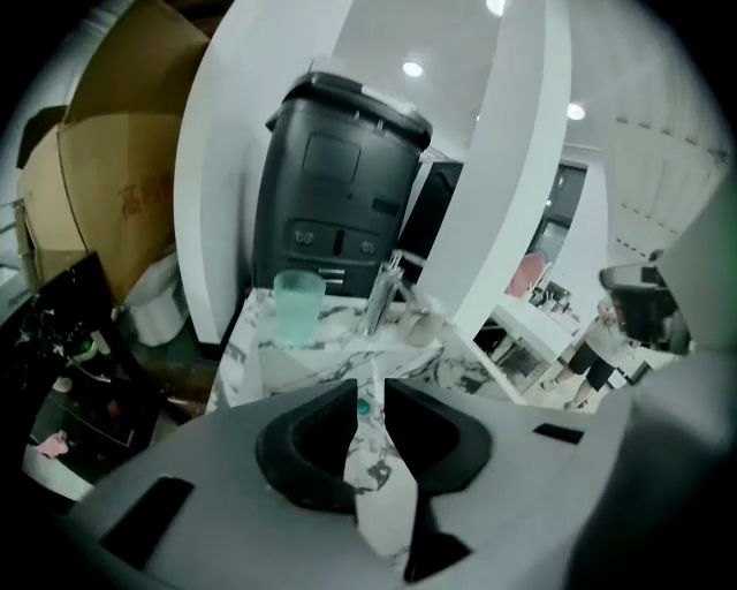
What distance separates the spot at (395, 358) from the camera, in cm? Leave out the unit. 34.5
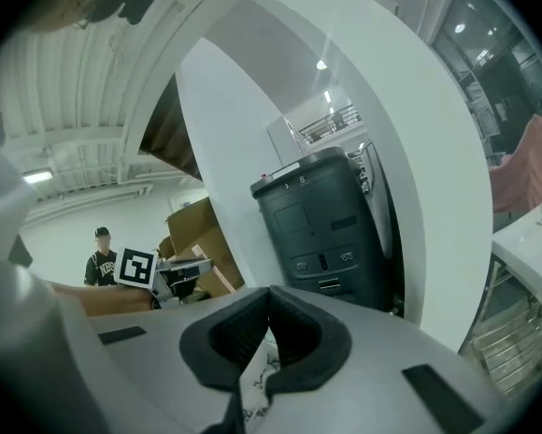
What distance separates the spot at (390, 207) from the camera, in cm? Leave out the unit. 65.2
